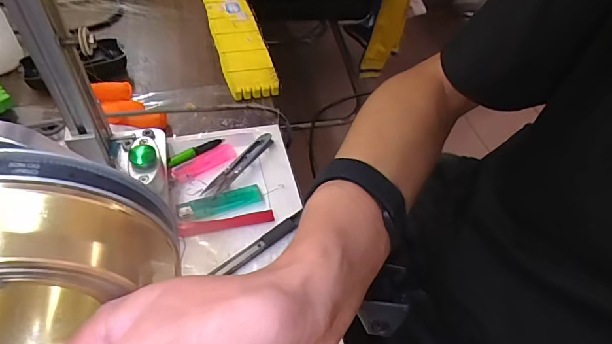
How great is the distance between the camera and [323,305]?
6.97 inches

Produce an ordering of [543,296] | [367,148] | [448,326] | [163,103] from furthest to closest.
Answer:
[163,103], [448,326], [543,296], [367,148]

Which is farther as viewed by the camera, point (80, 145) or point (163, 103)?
point (163, 103)

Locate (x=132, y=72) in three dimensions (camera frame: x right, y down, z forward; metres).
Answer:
(-0.221, -0.127, 0.530)

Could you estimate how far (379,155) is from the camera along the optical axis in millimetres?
267

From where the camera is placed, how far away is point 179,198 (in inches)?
15.86

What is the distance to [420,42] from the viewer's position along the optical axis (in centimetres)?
191.4

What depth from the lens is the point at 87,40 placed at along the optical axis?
31.2cm

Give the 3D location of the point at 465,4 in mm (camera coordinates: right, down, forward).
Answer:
(712, -747, 1857)

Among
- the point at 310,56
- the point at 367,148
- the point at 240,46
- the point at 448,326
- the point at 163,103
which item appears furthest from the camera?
the point at 310,56

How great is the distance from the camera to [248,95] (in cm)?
50.0

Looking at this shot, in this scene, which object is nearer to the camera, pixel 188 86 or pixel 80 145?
pixel 80 145

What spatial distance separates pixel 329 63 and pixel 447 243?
134.5cm

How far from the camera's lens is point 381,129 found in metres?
0.29

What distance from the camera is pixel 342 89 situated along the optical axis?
180.7 cm

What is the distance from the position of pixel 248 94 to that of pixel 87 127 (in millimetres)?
190

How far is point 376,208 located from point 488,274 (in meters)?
0.23

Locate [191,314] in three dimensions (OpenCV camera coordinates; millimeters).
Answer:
(-41, 51, 150)

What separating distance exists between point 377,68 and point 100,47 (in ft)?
2.90

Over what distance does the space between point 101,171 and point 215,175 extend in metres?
0.25

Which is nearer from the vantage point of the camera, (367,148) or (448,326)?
(367,148)

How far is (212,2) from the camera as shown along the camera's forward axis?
61.6 cm

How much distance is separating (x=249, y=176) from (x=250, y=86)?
0.424 feet
